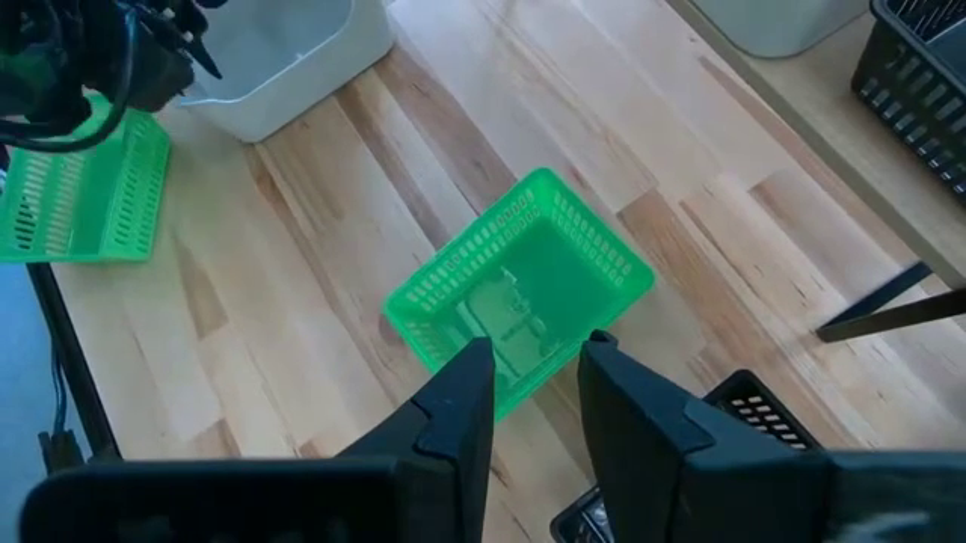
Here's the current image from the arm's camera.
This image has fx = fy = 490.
Say the depth of the black basket at (907,85).
0.191 m

How far is the black basket at (907,85) laterally from where the fingertips are?
0.153 m to the right

By how much should the gripper move forward to bring its tips level with the small green basket at (538,276)?
0.265 m

Vertical offset of the black basket at (907,85) w.r.t. gripper axis, gripper frame.
0.058 m up

